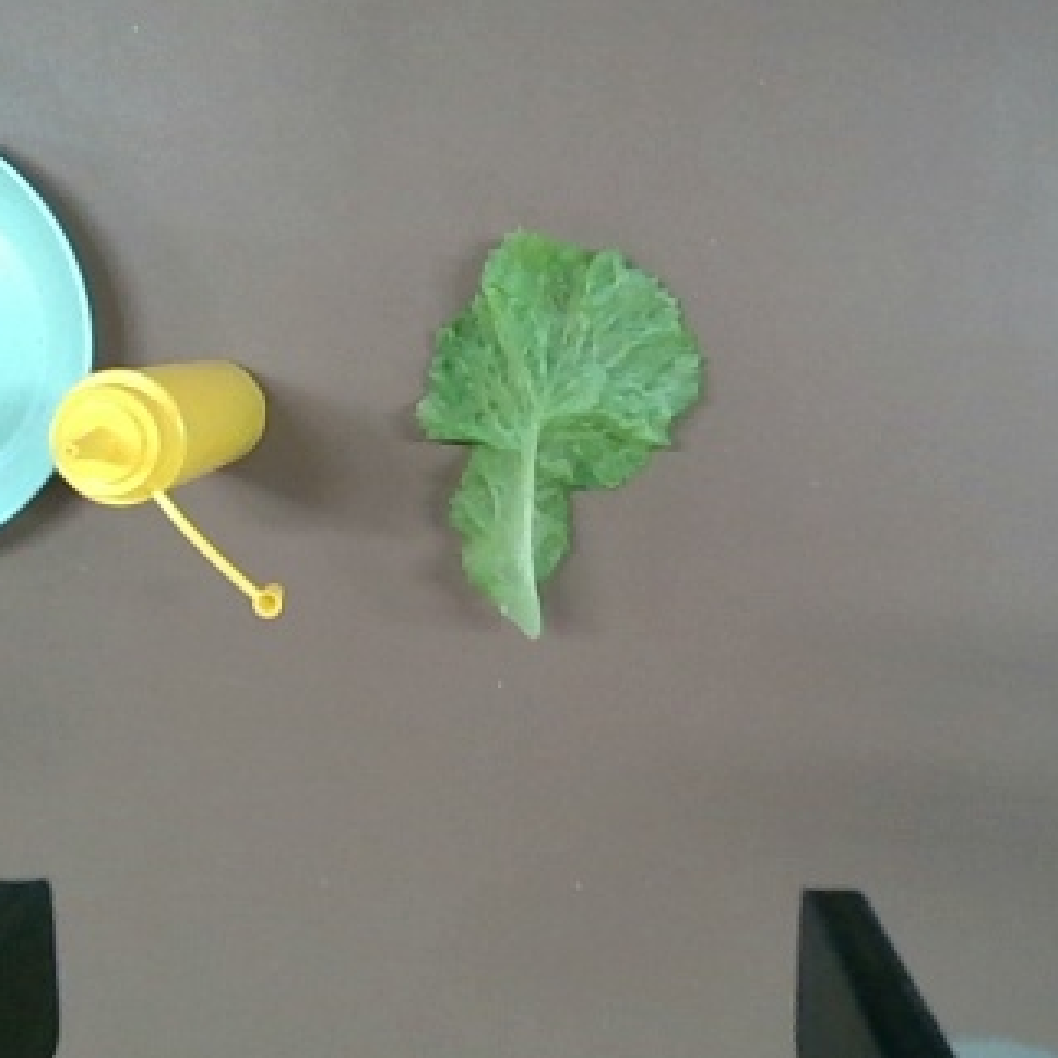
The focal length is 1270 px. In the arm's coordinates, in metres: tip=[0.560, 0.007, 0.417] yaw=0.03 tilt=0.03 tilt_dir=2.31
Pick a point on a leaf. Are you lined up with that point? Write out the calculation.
Leaf: at (568, 371)
Spot straight below the gripper: (507, 512)
Offset right in the picture ≈ 0.027 m
Offset up in the picture ≈ 0.061 m
Picture right, in the arm's axes = (cos(yaw), sin(yaw)) = (cos(0.03), sin(0.03)) = (1.000, 0.030)
Picture up, in the arm's axes = (-sin(yaw), cos(yaw)) = (-0.030, 1.000)
Move = offset right × picture right + offset up × picture up = 0.027 × (1.000, 0.030) + 0.061 × (-0.030, 1.000) = (0.025, 0.062) m
Goal = tip + move = (0.560, 0.007) + (0.025, 0.062) = (0.585, 0.069) m
Length of the move = √(0.025² + 0.062²) = 0.067 m
Lined up (within 0.02 m)? 0.067 ≥ 0.02, so no
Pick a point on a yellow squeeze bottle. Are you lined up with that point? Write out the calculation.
Yellow squeeze bottle: at (139, 434)
Spot straight below the gripper: (507, 512)
Offset right in the picture ≈ -0.120 m
Offset up in the picture ≈ 0.045 m
Picture right, in the arm's axes = (cos(yaw), sin(yaw)) = (cos(0.03), sin(0.03)) = (1.000, 0.030)
Picture up, in the arm's axes = (-sin(yaw), cos(yaw)) = (-0.030, 1.000)
Move = offset right × picture right + offset up × picture up = -0.120 × (1.000, 0.030) + 0.045 × (-0.030, 1.000) = (-0.121, 0.041) m
Goal = tip + move = (0.560, 0.007) + (-0.121, 0.041) = (0.439, 0.048) m
Length of the move = √((-0.121)² + 0.041²) = 0.128 m
Lined up (within 0.02 m)? 0.128 ≥ 0.02, so no
